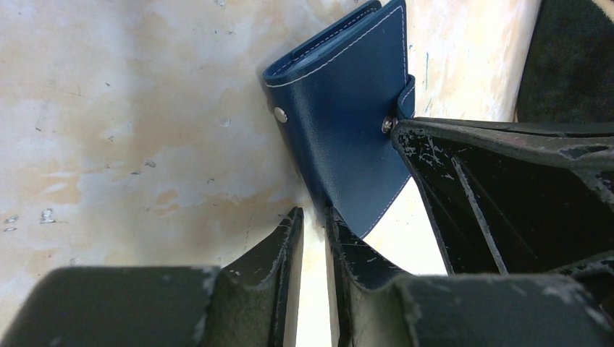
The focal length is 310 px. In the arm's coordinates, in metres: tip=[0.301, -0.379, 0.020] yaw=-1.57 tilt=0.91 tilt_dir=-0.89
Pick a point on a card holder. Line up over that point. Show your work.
Card holder: at (339, 82)
Going straight down, the gripper lands at: (310, 213)
Gap right in the image ≈ 0.004 m
Gap up in the image ≈ 0.061 m
Image right, in the arm's axes = (cos(yaw), sin(yaw)) = (cos(-1.57), sin(-1.57)) = (0.001, -1.000)
Image up, in the arm's axes = (-sin(yaw), cos(yaw)) = (1.000, 0.001)
Move = gap right · image right + gap up · image up = 0.004 · (0.001, -1.000) + 0.061 · (1.000, 0.001) = (0.061, -0.004) m
Goal = tip + move = (0.301, -0.379) + (0.061, -0.004) = (0.362, -0.383) m
Length of the move = √(0.061² + (-0.004)²) = 0.061 m
Lined up already (within 0.02 m)? 0.061 ≥ 0.02, so no
